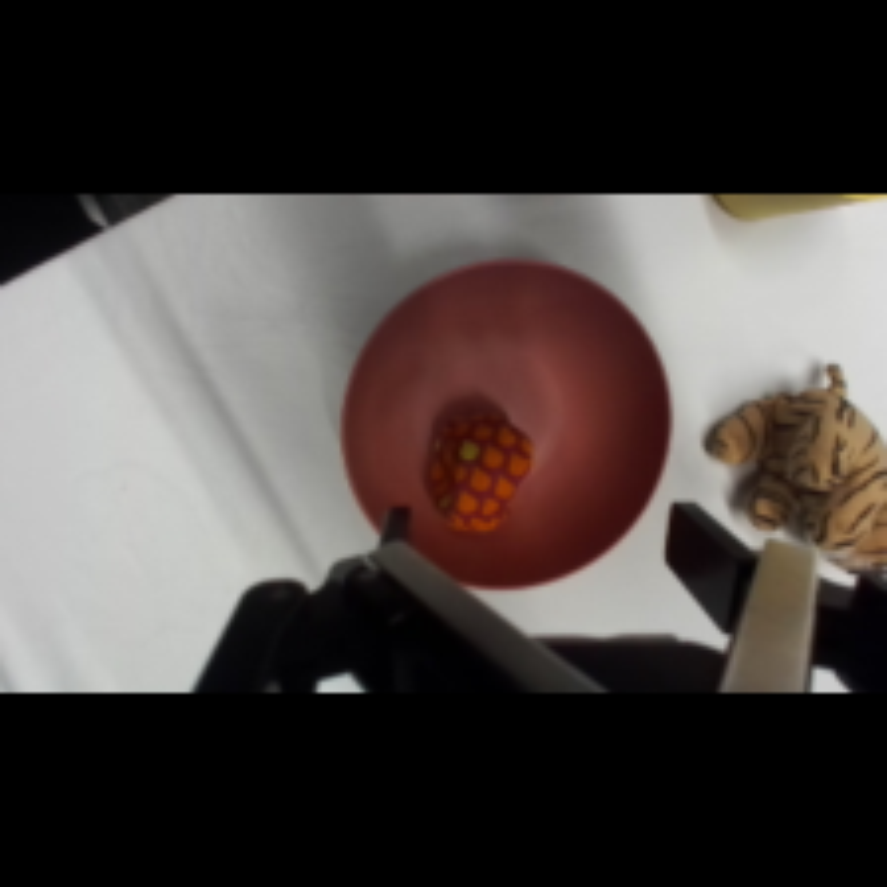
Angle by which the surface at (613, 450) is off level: 59°
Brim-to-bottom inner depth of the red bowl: 2.2 inches
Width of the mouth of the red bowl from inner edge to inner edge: 6.4 inches
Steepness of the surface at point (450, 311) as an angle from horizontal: 64°
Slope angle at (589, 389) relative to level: 51°
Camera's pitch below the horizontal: 80°
